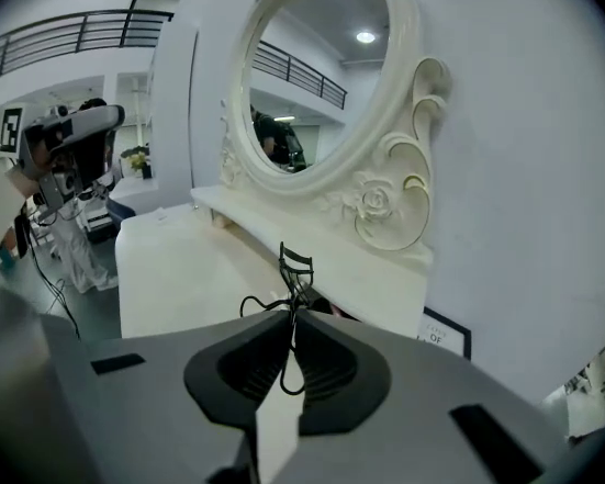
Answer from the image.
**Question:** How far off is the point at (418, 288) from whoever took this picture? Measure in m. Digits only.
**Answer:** 0.224

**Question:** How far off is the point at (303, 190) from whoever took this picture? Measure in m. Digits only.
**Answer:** 0.336

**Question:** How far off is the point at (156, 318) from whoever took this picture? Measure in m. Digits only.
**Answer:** 0.225

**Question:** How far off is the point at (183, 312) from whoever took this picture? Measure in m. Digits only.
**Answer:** 0.249

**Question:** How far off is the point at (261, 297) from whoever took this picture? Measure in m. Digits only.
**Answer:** 0.298

